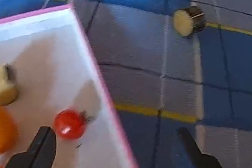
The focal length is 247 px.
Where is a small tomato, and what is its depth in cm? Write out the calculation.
Pixel: (69, 124)
Opposite edges: (54, 119), (85, 129)
Span in pixels = √((85 - 54)² + (129 - 119)²) = 33 px
Actual span ≈ 2.7 cm
Distance from the camera = focal length · actual span / span in pixels = 247 · 2.7 / 33 = 20.2 cm
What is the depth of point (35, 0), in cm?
33.9
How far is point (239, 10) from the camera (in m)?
0.351
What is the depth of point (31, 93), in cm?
23.4
